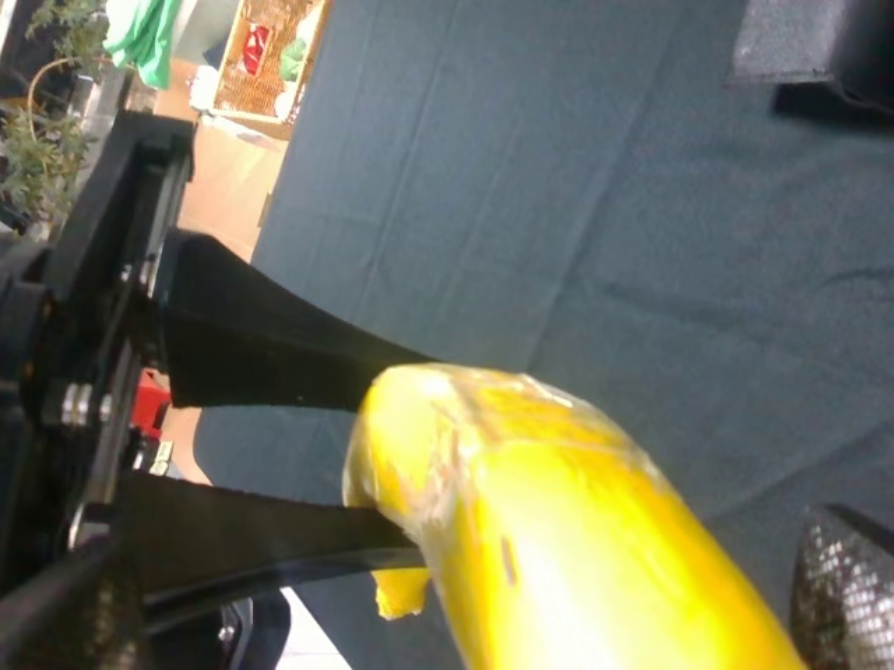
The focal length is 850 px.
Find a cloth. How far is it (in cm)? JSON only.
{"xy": [141, 24], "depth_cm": 145.9}
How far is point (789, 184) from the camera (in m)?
0.33
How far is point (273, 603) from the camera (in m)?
0.49
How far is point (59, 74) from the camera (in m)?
3.25
